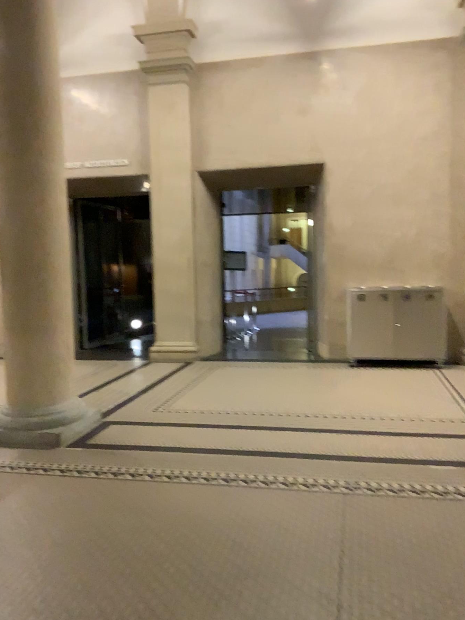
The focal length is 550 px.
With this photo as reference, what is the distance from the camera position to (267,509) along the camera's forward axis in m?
3.06

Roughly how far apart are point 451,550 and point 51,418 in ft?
10.2

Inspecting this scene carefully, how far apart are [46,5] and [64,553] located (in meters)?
3.86

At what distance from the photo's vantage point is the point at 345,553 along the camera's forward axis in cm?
258

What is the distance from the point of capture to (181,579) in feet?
7.88

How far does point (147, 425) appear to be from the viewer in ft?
15.3

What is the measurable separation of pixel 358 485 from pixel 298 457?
0.61 meters

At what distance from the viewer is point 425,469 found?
3572mm

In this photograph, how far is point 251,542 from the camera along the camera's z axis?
2695 mm

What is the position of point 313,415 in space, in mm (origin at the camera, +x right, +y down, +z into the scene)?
(705, 914, 4815)

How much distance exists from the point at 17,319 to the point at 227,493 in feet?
7.30

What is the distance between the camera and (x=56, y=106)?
14.0 ft

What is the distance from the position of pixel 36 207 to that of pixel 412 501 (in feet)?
10.9

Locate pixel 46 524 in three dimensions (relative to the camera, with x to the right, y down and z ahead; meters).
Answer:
(-0.98, 1.12, 2.92)

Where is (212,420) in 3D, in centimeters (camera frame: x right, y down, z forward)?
(-17, 96, 480)

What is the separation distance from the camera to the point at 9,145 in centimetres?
427

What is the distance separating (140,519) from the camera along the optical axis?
296 cm

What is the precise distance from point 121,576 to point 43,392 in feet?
7.34
